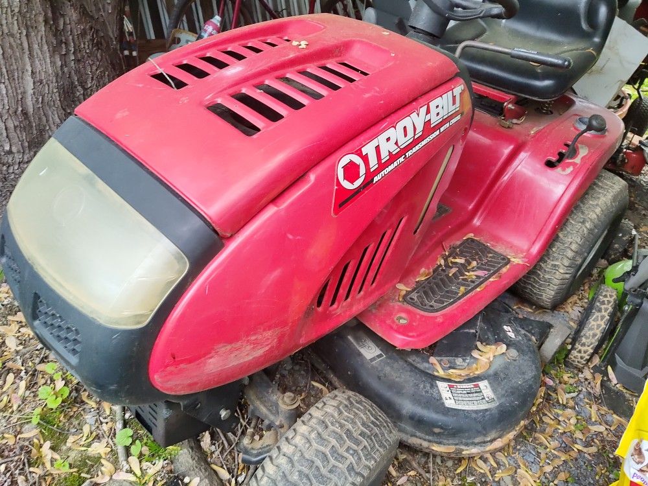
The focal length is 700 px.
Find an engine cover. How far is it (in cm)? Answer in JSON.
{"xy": [262, 107], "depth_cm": 127.2}
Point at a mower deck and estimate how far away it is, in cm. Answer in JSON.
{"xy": [447, 398], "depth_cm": 152.8}
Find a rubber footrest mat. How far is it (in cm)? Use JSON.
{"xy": [457, 275], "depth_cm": 168.2}
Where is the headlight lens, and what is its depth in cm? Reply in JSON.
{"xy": [91, 241], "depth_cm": 113.3}
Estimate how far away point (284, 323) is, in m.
1.208
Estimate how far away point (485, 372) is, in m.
1.589
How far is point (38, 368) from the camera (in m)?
1.782
